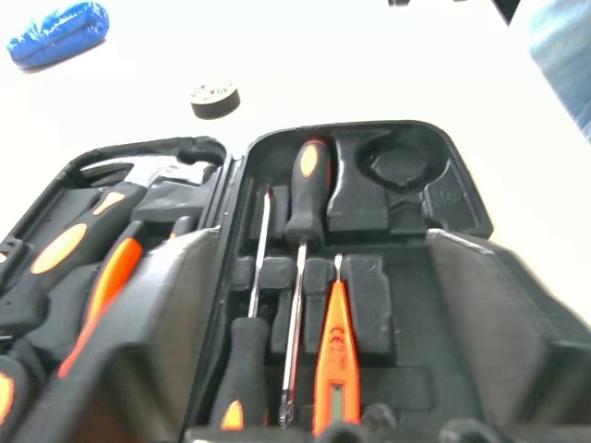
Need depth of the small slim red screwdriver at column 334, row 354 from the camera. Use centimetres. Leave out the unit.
13.5

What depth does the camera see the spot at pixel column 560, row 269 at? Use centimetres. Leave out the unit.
19.6

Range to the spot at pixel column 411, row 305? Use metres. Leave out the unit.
0.188

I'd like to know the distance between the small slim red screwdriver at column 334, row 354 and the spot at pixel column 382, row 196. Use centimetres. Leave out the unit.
11.4

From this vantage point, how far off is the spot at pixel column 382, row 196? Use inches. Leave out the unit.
8.7

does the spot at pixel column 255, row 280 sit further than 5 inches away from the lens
Yes.

